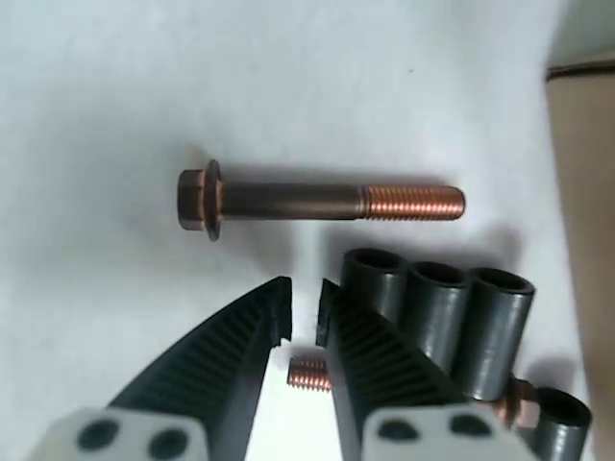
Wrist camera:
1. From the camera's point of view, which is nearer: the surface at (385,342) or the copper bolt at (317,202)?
The surface at (385,342) is closer.
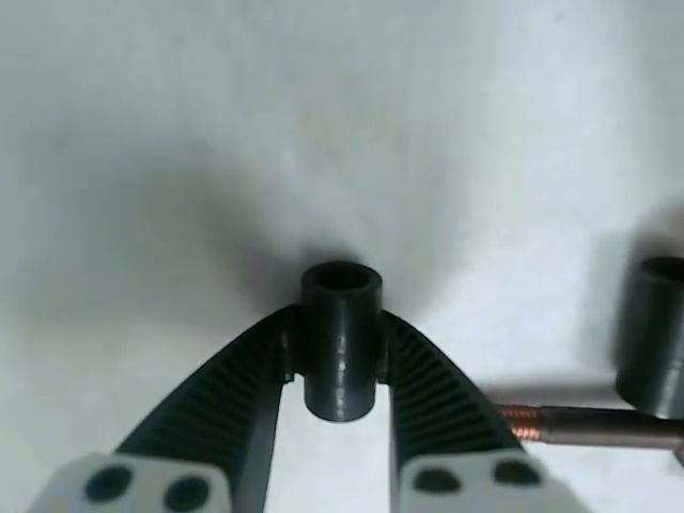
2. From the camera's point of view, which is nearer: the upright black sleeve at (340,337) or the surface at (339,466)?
The upright black sleeve at (340,337) is closer.
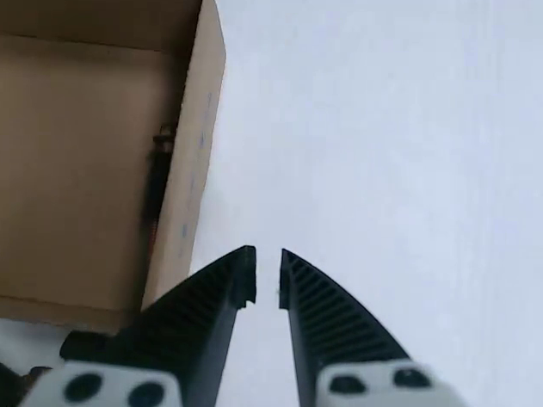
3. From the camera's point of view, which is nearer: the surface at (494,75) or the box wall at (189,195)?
The box wall at (189,195) is closer.
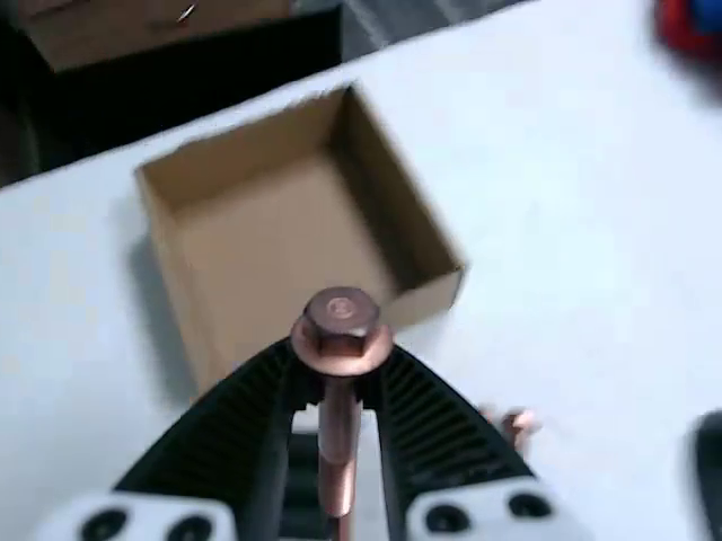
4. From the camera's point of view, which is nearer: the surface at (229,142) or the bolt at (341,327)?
The bolt at (341,327) is closer.
